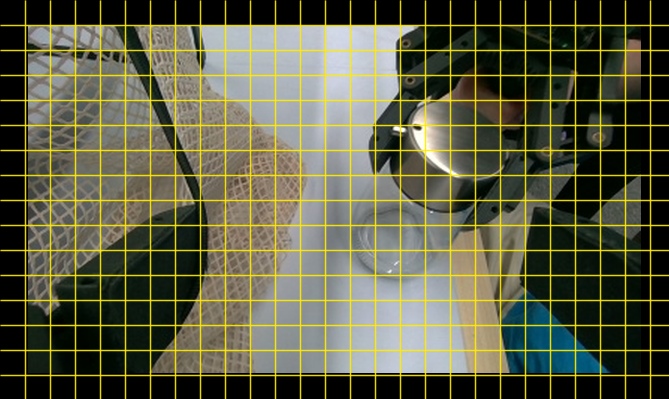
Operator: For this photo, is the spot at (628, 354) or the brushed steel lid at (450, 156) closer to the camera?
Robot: the spot at (628, 354)
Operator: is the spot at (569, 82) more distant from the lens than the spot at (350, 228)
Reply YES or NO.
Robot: NO
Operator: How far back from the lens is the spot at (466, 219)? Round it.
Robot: 0.15 meters
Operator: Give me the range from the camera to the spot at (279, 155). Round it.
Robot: 0.25 meters
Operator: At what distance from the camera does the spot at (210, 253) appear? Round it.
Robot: 0.21 meters
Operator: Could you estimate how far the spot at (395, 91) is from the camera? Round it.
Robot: 0.34 meters
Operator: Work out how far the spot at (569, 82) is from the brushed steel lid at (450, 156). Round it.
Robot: 0.08 meters
